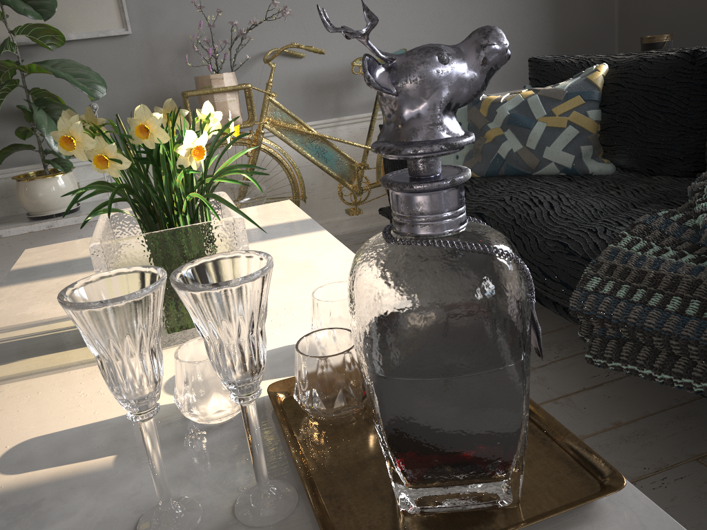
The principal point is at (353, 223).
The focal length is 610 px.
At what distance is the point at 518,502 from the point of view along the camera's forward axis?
50cm

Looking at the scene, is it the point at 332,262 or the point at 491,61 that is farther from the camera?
the point at 332,262

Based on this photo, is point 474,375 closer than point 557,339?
Yes

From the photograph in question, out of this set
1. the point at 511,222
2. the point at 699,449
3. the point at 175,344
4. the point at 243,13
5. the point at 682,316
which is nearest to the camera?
the point at 175,344

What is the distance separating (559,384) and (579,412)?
13 centimetres

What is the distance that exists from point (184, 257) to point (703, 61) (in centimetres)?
163

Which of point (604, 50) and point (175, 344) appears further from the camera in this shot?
point (604, 50)

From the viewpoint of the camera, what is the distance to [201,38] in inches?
110

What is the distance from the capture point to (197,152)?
0.84 m

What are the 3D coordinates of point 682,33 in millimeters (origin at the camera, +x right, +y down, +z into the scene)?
(1644, -949, 3052)

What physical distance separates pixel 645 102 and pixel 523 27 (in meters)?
1.54

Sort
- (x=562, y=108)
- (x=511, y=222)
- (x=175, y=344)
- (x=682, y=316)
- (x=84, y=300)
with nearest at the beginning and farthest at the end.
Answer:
(x=84, y=300) → (x=175, y=344) → (x=682, y=316) → (x=511, y=222) → (x=562, y=108)

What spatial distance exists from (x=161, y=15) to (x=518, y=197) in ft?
5.93

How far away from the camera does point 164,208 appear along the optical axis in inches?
35.0

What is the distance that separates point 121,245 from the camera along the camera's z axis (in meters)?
0.83

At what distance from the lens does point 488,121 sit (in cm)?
218

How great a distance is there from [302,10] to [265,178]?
819 millimetres

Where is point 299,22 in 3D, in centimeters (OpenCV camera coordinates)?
(-26, -96, 291)

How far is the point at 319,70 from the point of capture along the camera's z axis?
2.99 m

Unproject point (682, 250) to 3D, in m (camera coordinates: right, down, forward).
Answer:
(0.68, 0.06, 1.26)

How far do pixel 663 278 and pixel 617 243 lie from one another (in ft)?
0.55

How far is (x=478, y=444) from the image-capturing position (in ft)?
1.55

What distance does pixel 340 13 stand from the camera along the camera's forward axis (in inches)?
117
